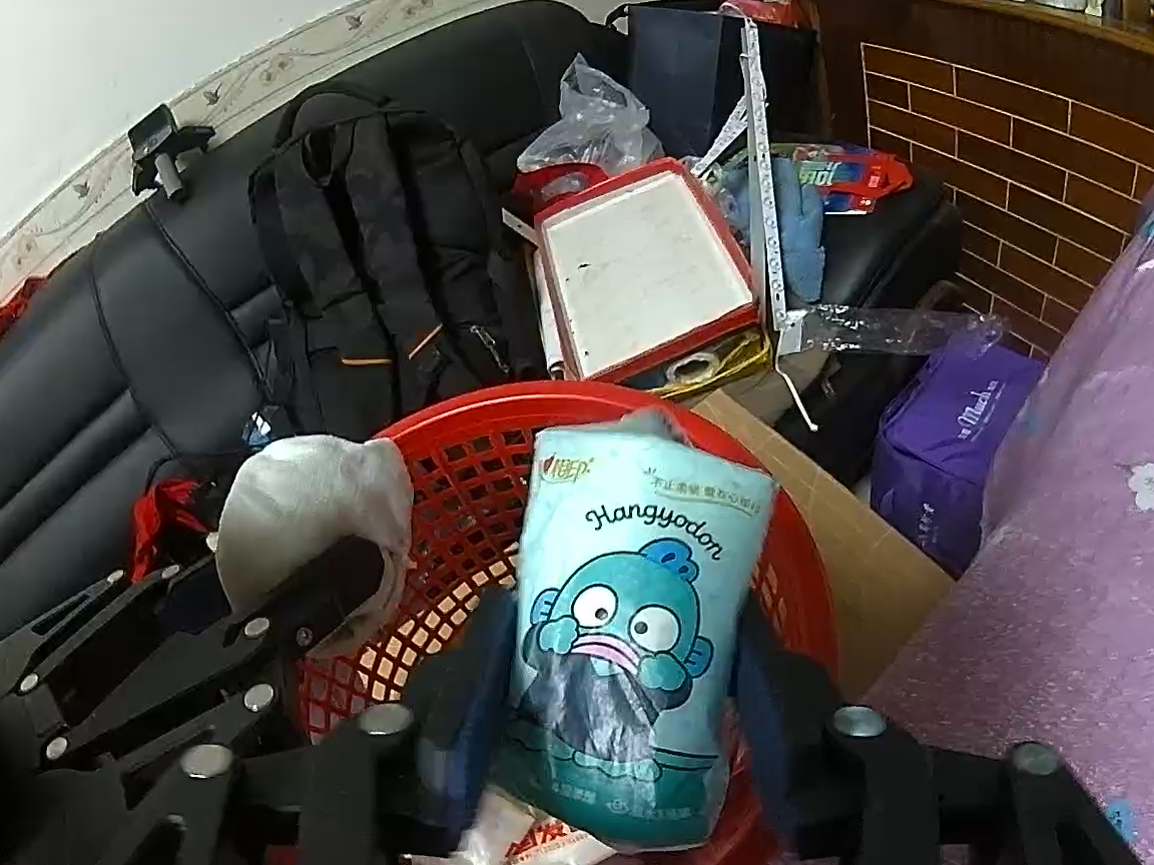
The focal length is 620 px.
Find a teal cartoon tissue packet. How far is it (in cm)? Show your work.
Position in the image: (643, 531)
Opposite edges: (519, 610), (733, 645)
Apparent size = √((733 - 519)² + (645 - 610)²) = 217 px
Actual size ≈ 3.8 cm
Depth = focal length × actual size / apparent size = 620 × 3.8 / 217 = 10.9 cm
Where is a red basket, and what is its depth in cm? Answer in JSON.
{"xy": [465, 450], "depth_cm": 24.5}
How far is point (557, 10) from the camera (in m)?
0.900
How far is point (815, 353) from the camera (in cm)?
67.5
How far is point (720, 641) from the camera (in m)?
0.102
